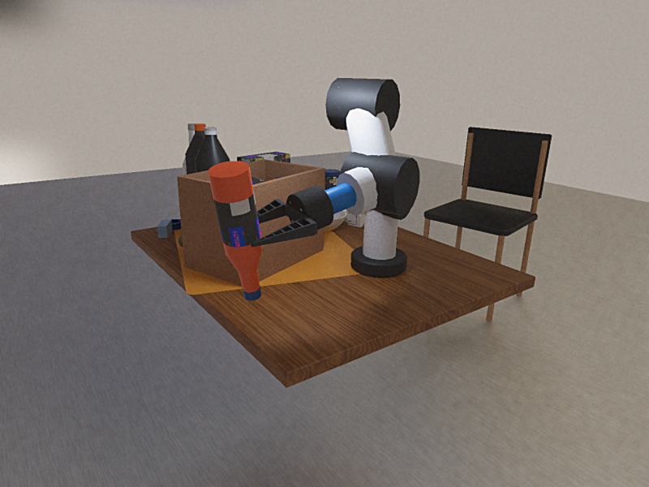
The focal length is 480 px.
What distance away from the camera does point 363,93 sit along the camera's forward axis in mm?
919

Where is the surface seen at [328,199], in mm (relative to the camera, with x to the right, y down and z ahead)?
(7, -73, 802)

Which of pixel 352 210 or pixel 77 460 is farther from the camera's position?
pixel 77 460

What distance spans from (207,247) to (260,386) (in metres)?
0.88

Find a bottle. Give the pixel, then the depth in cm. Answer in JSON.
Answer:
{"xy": [238, 221], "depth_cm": 71.4}

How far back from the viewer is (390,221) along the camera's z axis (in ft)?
3.65

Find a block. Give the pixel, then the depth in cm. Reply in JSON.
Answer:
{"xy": [165, 228], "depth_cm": 135.6}

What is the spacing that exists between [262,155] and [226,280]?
0.43 metres

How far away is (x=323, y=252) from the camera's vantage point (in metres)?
1.28

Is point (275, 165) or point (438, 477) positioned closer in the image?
point (275, 165)

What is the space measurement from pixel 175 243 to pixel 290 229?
663mm

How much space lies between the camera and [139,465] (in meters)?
1.43

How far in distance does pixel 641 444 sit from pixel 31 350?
2.28 meters

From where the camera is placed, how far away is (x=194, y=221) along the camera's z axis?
3.603ft

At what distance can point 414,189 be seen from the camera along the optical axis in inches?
35.14

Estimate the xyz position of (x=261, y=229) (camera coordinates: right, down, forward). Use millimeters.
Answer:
(-138, -31, 1061)

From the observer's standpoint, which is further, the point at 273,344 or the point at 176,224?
the point at 176,224

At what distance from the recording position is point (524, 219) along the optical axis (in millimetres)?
2328

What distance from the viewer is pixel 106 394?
174.0 cm
